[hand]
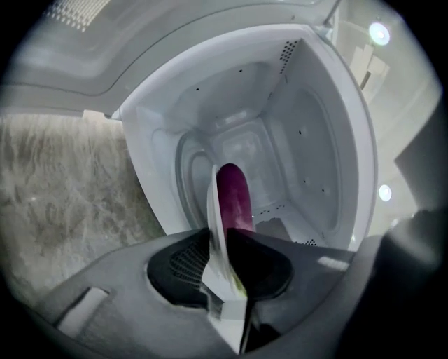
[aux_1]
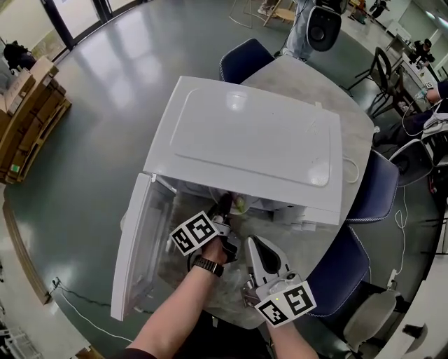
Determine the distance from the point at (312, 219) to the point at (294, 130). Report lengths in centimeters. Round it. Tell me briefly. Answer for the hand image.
Best guess: 18 cm.

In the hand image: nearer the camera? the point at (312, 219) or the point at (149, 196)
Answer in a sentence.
The closer one is the point at (149, 196).

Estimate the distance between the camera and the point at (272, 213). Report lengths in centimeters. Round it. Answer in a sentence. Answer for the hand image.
The depth is 28 cm.

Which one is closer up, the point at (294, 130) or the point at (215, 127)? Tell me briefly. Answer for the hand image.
The point at (294, 130).

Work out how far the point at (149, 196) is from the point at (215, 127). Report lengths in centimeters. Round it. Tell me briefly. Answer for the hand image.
25 cm or so.

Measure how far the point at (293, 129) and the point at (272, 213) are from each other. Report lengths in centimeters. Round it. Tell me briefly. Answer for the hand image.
Roughly 22 cm in a straight line.

